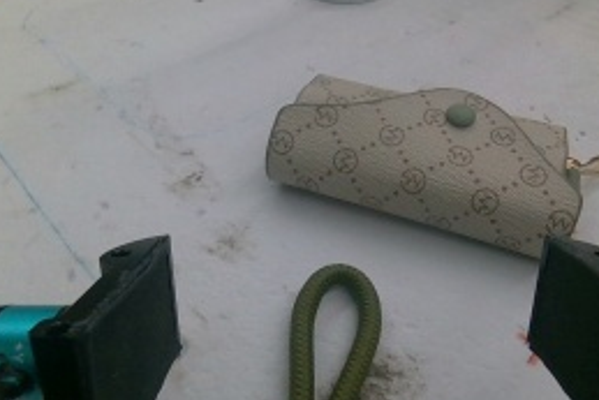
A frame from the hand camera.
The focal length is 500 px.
How far off is the pouch near 422,160 from whoever took this picture? I need it in centimetres. A rough figure will do. Format: JSON
Answer: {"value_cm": 17}
Give me the width of the pouch near 422,160, please. I need it in centimetres. A rough figure will do. Format: JSON
Answer: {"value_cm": 5}
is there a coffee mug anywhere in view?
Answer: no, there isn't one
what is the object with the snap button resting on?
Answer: it's lying on a white surface with some dark smudges.
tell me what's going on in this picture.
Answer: a beige patterned pouch with a flap and a greenish snap is lying on a scuffed white surface. a loop of olive green cord comes up from the bottom edge, and two black gripper fingers show at the lower left and right. there's also a bit of teal at the left edge.
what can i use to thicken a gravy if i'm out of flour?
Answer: cornstarch mixed with cold water
Quick question, how long is the pouch near 422,160? I need it in centimetres. A rough figure will do. Format: JSON
Answer: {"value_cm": 11}
